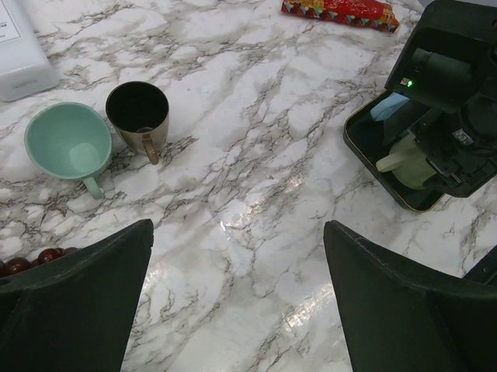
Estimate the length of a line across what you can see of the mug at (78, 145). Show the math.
Physical span ≈ 9.7 cm
Edges: (31, 120), (109, 161)
Span in pixels = √((109 − 31)² + (161 − 120)²) = 88 px
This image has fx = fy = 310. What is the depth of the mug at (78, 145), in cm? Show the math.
Distance = focal length × physical span ÷ span in pixels = 310 × 9.7 ÷ 88 = 34.2 cm
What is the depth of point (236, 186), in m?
0.42
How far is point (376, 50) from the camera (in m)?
0.55
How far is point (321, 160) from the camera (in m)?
0.46
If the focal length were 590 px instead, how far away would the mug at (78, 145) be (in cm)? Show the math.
Distance = focal length × physical span ÷ span in pixels = 590 × 9.7 ÷ 88 = 65.0 cm
